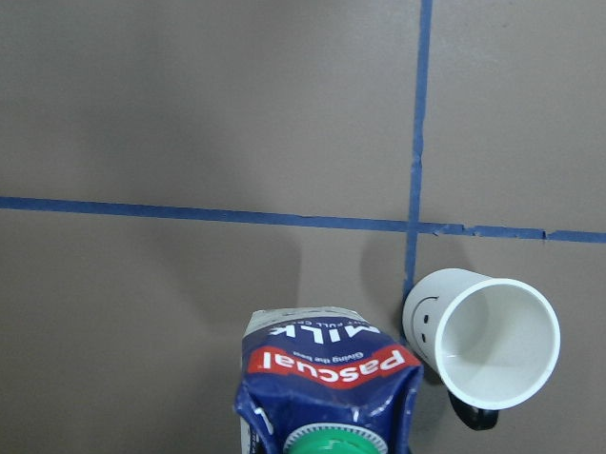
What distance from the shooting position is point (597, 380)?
0.426 metres

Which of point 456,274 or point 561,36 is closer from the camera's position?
point 456,274

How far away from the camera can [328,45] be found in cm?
38.5

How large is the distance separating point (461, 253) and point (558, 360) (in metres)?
0.143

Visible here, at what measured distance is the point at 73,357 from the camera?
373 millimetres

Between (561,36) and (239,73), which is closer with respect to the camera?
(239,73)

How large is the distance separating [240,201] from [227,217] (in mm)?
18

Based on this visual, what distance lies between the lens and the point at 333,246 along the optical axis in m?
0.393

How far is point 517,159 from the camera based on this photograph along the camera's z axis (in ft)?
1.336

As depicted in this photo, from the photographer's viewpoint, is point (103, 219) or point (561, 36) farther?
point (561, 36)

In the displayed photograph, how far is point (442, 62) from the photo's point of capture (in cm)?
39.6

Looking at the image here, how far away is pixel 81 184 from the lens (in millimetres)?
368

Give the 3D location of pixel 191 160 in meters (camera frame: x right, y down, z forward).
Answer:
(-0.095, -0.057, 0.377)

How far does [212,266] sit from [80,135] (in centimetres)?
15.3

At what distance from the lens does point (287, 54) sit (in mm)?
381

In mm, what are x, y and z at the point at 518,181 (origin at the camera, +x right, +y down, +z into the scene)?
(199, -42, 408)

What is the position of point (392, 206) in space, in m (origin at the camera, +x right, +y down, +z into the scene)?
(0.080, -0.019, 0.397)

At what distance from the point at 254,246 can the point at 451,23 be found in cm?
26.4

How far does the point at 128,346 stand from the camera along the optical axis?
37.8cm

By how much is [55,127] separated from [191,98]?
0.369 ft

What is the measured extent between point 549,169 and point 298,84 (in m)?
0.244
